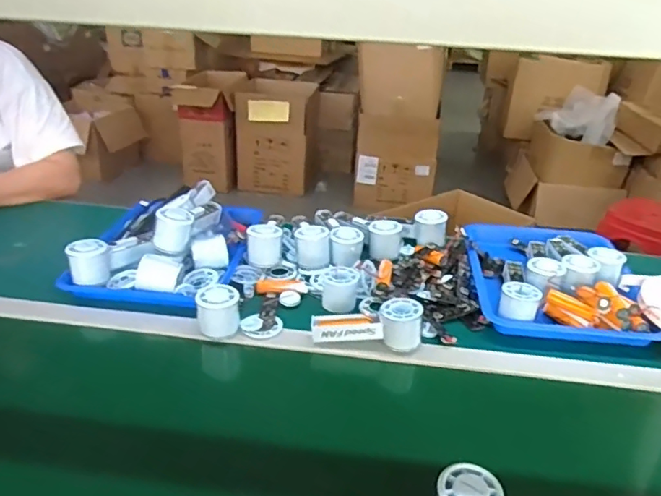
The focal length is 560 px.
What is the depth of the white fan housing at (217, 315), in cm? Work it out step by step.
Opposite edges: (217, 283), (217, 340)
Real span ~ 7.9 cm
Span in the image = 340 - 283 = 57 px
Distance = focal length * real span / span in the image = 560 * 7.9 / 57 = 77.6 cm
